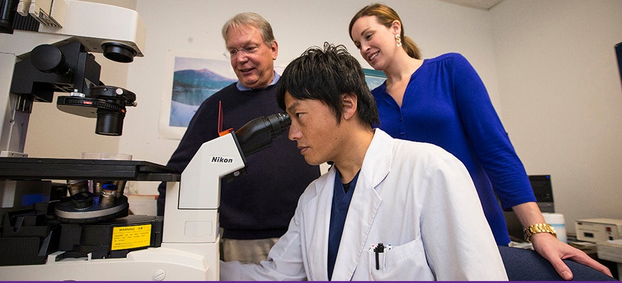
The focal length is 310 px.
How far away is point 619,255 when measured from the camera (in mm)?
1604

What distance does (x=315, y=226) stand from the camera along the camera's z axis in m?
0.88

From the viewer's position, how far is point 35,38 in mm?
737

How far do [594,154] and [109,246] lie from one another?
2857mm

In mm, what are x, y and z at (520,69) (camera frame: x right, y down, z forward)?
(1801, -615, 2697)

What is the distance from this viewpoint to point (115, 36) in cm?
77

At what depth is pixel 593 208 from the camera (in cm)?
220

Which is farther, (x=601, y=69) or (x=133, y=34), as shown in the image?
(x=601, y=69)

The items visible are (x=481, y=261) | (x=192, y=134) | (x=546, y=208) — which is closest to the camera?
(x=481, y=261)

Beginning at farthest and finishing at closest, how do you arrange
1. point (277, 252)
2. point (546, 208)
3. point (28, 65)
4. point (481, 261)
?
point (546, 208), point (277, 252), point (28, 65), point (481, 261)

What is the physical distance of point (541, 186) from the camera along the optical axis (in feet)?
6.95

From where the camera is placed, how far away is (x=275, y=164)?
1.29m

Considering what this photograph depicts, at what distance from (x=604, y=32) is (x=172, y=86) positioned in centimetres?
294

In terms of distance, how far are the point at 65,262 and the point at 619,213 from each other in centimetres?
288

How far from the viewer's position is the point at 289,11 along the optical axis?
7.70ft

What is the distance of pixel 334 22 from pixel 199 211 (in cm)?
213

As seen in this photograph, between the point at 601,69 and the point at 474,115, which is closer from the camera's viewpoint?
the point at 474,115

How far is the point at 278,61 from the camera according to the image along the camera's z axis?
226 centimetres

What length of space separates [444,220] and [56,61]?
0.90 metres

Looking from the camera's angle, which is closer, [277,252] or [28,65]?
[28,65]

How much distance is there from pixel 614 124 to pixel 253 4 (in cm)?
259

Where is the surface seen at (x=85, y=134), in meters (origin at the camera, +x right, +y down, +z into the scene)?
(-1.09, -0.03, 1.51)

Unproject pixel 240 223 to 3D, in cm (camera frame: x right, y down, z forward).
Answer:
(-28, 33, 126)
